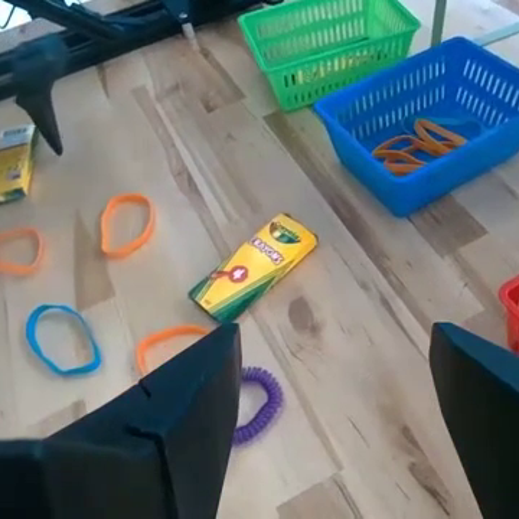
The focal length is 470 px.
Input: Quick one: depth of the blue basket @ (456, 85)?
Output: 42.1 cm
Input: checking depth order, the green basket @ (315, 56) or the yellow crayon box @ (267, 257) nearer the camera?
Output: the yellow crayon box
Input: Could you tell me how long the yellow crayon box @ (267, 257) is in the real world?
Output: 9.6 cm
